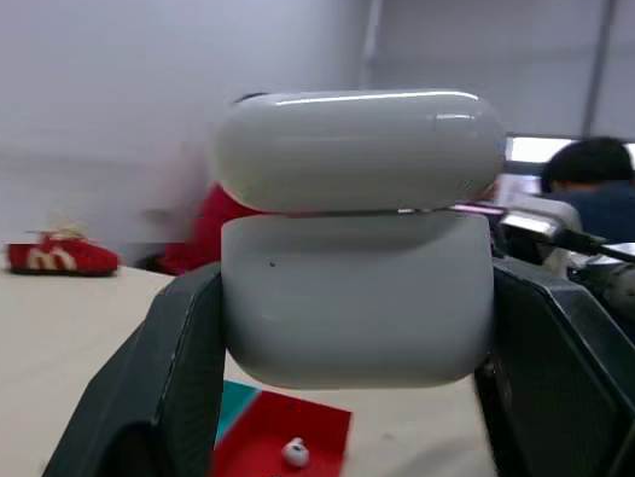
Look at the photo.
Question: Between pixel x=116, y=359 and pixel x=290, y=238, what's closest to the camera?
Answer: Pixel x=116, y=359.

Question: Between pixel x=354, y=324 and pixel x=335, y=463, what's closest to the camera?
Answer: Pixel x=354, y=324.

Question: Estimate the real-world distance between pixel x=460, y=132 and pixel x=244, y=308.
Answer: 0.049m.

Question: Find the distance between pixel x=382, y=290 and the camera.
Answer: 0.087m.

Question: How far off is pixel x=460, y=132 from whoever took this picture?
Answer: 0.079m.

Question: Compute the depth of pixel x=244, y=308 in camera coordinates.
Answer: 0.089m.

